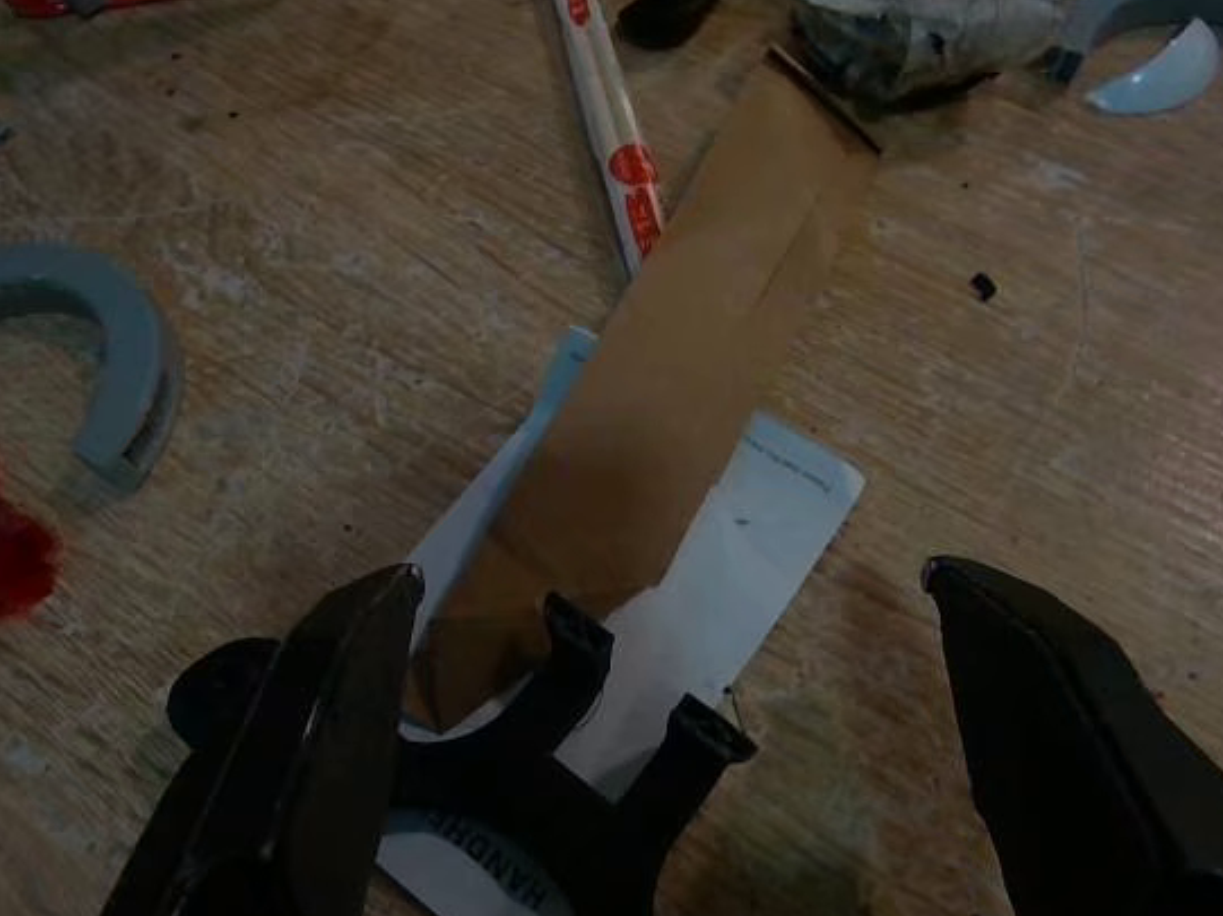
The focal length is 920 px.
Is a gripper opening of 11 millimetres wide enough to fit around the brown paper strip? Reply YES or NO.
NO

the move from the brown paper strip at (652, 403) to the white card at (753, 528) in camera left/right, up/down, forward/back? (in mm)
15 right, 18 down, 5 back

